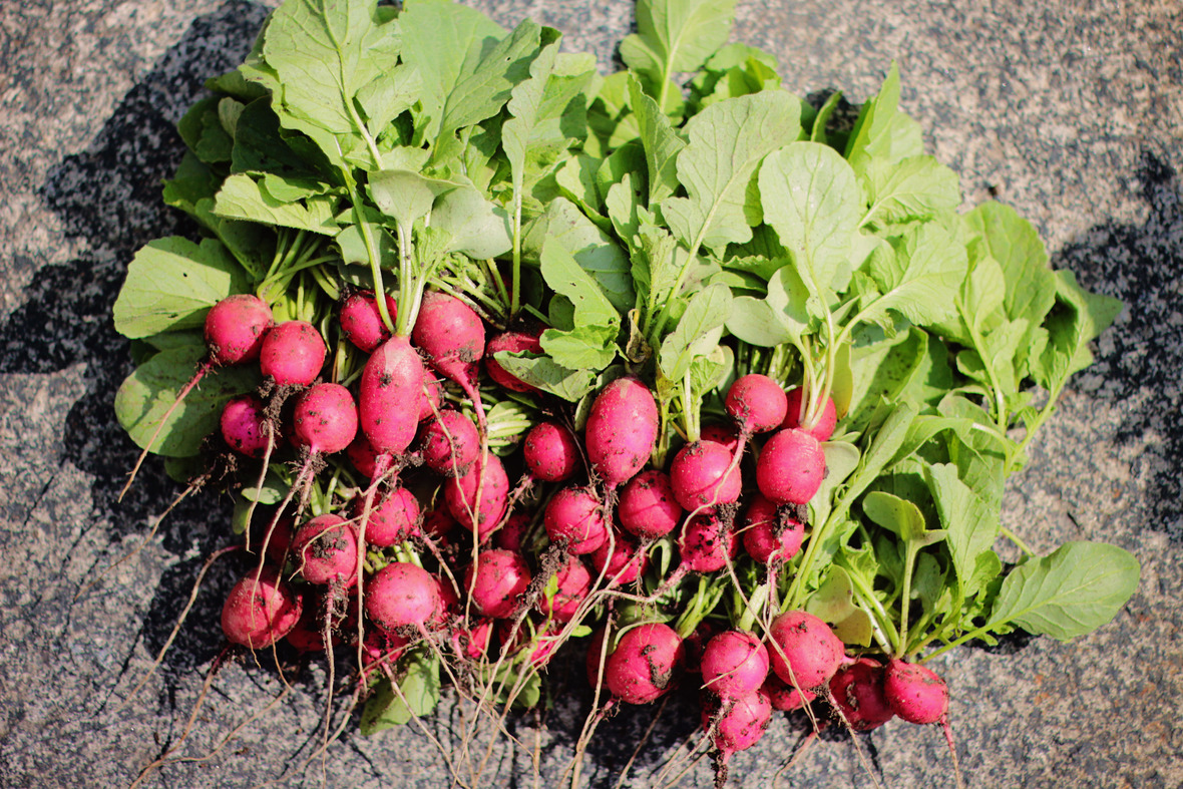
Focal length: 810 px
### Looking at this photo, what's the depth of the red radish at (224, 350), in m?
About 0.299 m

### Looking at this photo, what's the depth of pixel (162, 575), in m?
About 0.350 m

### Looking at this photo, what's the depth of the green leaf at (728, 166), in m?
About 0.303 m

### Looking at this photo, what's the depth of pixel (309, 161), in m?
About 0.310 m

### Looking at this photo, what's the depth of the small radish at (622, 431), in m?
About 0.287 m

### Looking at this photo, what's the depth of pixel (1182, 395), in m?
About 0.366 m

